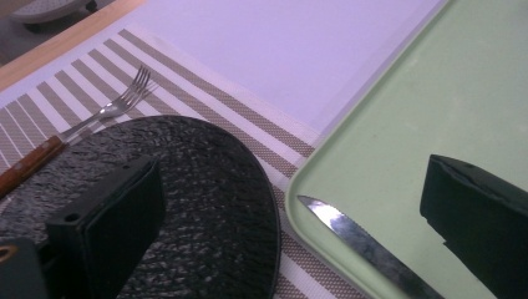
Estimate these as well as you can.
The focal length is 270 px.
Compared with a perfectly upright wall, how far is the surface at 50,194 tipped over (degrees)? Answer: Around 78°
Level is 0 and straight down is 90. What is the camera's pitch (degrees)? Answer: Around 58°
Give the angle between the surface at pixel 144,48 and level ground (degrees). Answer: Around 0°
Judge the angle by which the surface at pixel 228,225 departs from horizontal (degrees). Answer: Around 13°
